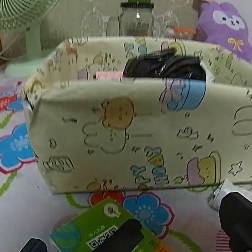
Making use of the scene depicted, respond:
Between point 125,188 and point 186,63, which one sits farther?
point 125,188

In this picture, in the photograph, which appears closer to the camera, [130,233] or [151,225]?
[130,233]

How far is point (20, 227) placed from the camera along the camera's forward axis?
15.4 centimetres

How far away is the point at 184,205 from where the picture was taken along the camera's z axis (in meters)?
0.173

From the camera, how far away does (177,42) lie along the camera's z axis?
260mm

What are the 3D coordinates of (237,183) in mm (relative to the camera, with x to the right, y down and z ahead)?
(103, 49, 188)

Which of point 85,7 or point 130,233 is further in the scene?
point 85,7

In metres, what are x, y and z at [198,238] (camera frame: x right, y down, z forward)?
(0.054, 0.081, 0.146)

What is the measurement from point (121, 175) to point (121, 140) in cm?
3.3

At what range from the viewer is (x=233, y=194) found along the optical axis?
0.279 ft

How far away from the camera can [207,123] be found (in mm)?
148

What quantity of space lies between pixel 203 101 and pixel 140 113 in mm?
41

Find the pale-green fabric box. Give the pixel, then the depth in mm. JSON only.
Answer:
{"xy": [157, 135], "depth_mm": 152}

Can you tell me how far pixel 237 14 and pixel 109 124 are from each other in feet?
1.858

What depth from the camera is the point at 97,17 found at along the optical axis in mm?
569

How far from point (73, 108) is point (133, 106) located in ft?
0.117

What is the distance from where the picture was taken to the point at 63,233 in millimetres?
127

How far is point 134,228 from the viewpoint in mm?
133
